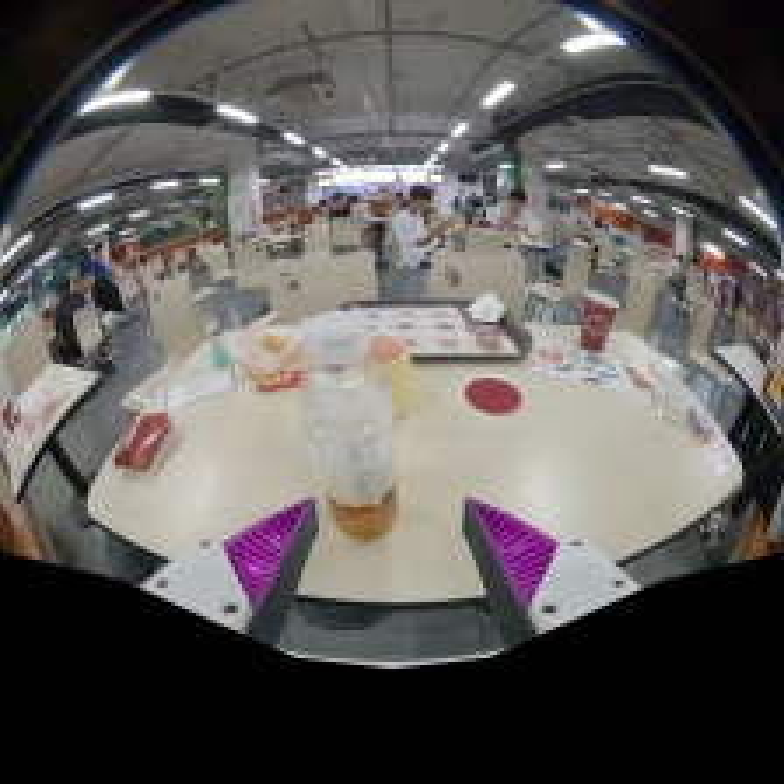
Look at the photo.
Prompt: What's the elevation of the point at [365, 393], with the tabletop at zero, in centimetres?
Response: Its height is 16.5 centimetres.

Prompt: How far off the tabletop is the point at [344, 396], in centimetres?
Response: It's 16.6 centimetres up.

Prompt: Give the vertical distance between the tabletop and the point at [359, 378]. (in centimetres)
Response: Its height is 17.4 centimetres.

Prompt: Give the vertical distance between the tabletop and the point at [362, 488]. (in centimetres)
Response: It's 8.6 centimetres up.

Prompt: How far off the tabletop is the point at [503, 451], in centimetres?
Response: Its height is 0.0 centimetres.

